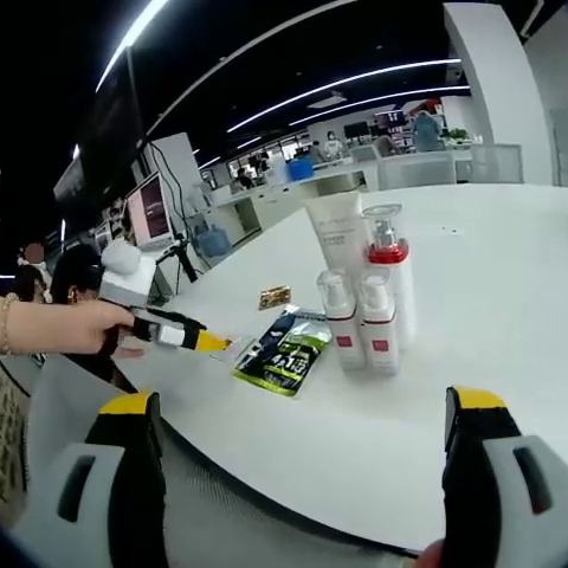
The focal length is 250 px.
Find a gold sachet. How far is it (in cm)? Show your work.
Location: (272, 298)
Edges: (260, 300), (290, 293)
Span in pixels = sqrt((290 - 260)**2 + (300 - 293)**2) = 31 px
Real span ~ 6.3 cm
Distance = focal length * real span / span in pixels = 250 * 6.3 / 31 = 50.8 cm
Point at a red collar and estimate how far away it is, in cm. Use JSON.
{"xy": [389, 253], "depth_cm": 22.1}
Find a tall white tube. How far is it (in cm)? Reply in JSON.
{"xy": [336, 234], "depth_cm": 24.6}
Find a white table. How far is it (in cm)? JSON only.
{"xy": [516, 272], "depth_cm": 29.9}
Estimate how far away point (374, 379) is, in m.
0.251
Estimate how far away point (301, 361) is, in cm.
30.6
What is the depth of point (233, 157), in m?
5.040
